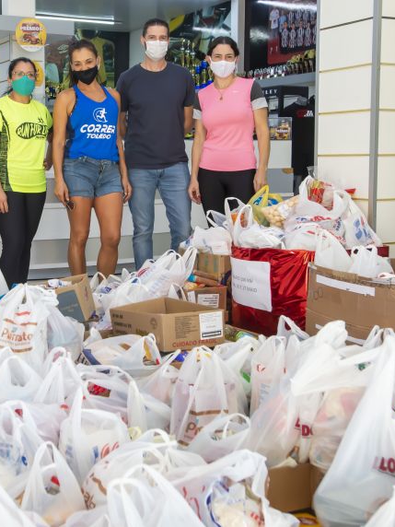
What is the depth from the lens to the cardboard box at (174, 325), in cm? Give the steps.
Edge pixels: (111, 324), (225, 324)
Physical size across the line of sight ~ 38.9 cm
Size in the image = 225 - 111 = 114 px
Focal length ~ 740 px
Distance = focal length * physical size / size in the image = 740 * 38.9 / 114 = 252.5 cm
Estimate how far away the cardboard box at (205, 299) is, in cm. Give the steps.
Edge pixels: (186, 299), (227, 299)
Physical size across the line of sight ~ 17.7 cm
Size in the image = 227 - 186 = 41 px
Distance = focal length * physical size / size in the image = 740 * 17.7 / 41 = 319.5 cm
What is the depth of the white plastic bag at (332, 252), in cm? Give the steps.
Edge pixels: (328, 231), (328, 269)
Physical size across the line of sight ~ 14.5 cm
Size in the image = 269 - 231 = 38 px
Distance = focal length * physical size / size in the image = 740 * 14.5 / 38 = 282.4 cm
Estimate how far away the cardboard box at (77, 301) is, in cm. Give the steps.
Edge pixels: (80, 274), (80, 322)
Physical size across the line of sight ~ 18.5 cm
Size in the image = 322 - 274 = 48 px
Distance = focal length * physical size / size in the image = 740 * 18.5 / 48 = 285.2 cm
